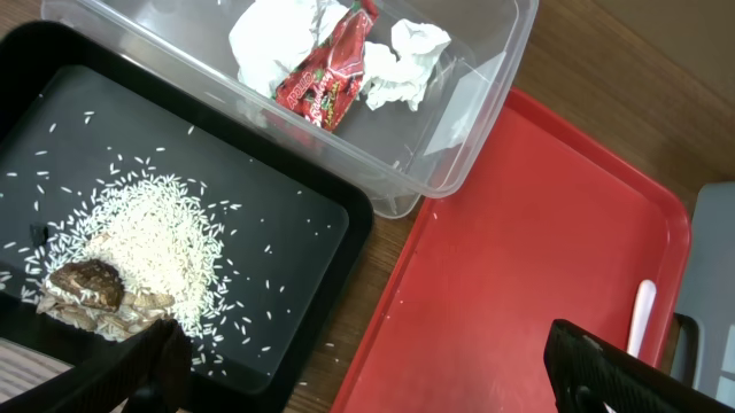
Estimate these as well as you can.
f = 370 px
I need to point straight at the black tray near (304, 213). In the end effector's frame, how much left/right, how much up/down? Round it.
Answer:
The in-plane displacement from the gripper axis to the black tray near (304, 213) amounts to 5 centimeters to the left and 7 centimeters down.
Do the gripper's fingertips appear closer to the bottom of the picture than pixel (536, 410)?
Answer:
No.
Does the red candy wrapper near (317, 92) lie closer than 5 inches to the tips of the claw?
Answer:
No
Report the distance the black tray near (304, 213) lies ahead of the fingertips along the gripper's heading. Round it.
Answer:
Approximately 20 centimeters.
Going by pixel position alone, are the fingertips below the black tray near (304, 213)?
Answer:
Yes.
